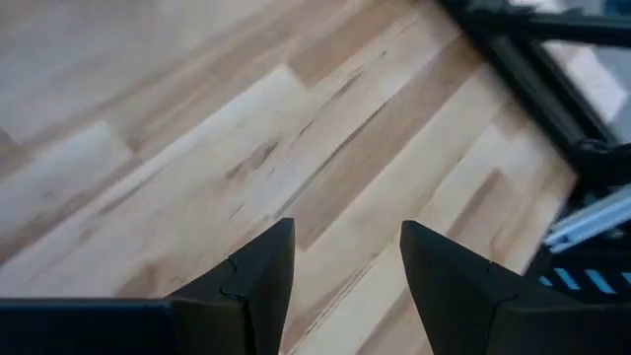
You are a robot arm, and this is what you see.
For point (552, 177) and point (257, 277), whose distance to the camera is larger? Use a full sentence. -> Of point (552, 177) and point (257, 277), the camera is farther from point (552, 177).
For point (487, 179) and point (284, 102), whose distance to the camera is larger? Use a full sentence. -> Of point (487, 179) and point (284, 102), the camera is farther from point (487, 179).
For point (222, 268) and point (224, 89), whose distance to the camera is larger? Use a full sentence. -> Of point (222, 268) and point (224, 89), the camera is farther from point (224, 89).
